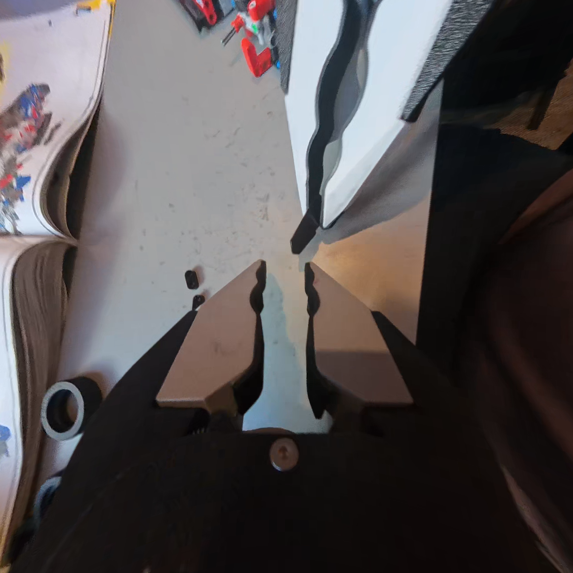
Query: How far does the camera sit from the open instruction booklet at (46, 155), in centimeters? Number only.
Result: 20.0
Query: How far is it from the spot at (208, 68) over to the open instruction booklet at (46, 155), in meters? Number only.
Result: 0.154
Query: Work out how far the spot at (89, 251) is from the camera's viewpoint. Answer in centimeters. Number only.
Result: 21.2
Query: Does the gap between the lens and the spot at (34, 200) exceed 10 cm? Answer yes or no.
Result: yes
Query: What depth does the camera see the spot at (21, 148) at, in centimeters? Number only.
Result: 21.3
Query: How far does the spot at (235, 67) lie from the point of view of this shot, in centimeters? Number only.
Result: 20.1
